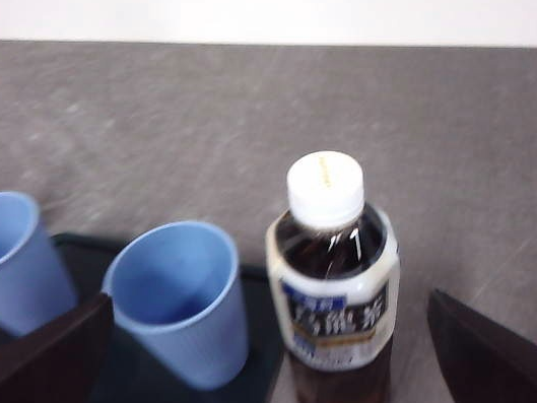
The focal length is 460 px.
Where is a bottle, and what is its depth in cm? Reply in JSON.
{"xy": [333, 261], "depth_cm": 18.8}
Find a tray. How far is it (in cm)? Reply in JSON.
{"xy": [138, 401], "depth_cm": 33.4}
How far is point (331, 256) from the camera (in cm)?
18.8
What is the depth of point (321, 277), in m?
0.189
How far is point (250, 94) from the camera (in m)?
0.606
